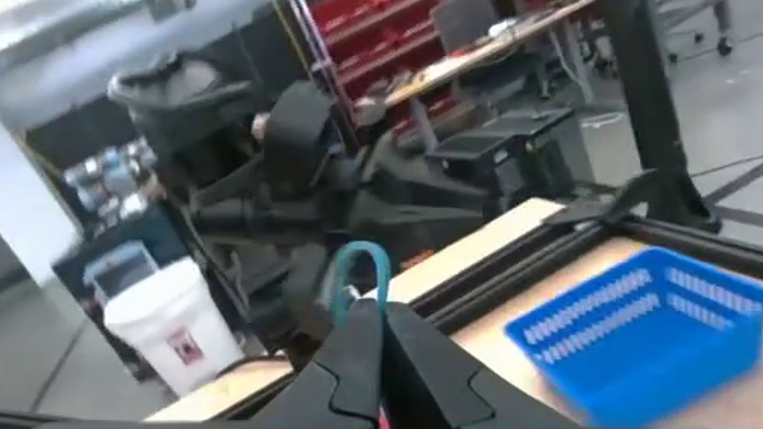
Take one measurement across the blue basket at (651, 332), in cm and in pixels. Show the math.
Real span ≈ 12.1 cm
Edge pixels: (615, 265), (690, 400)
Span in pixels = √((690 − 615)² + (400 − 265)²) = 154 px
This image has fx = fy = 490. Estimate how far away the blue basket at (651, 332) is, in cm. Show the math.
Distance from the camera = focal length × real span / span in pixels = 490 × 12.1 / 154 = 38.5 cm
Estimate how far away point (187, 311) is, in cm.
209.3
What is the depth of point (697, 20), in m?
3.595
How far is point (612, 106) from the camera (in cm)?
322.3
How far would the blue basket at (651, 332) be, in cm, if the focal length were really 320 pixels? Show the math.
Distance from the camera = focal length × real span / span in pixels = 320 × 12.1 / 154 = 25.1 cm
